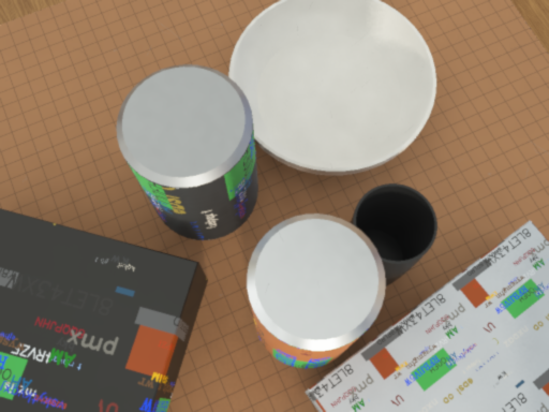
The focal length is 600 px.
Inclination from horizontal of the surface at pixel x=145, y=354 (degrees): 0
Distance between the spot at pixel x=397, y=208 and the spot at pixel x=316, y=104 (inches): 4.5
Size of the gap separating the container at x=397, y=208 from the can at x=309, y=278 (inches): 0.2
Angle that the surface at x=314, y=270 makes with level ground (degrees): 0
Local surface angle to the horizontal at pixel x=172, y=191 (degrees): 89
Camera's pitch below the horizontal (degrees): 71
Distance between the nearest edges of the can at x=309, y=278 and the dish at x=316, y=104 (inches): 2.4
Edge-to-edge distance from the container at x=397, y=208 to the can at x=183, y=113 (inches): 2.6
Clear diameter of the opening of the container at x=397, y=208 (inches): 1.7
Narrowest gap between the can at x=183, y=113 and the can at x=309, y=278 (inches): 1.6
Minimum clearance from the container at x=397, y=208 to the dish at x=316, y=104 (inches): 1.3
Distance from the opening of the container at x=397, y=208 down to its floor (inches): 3.1
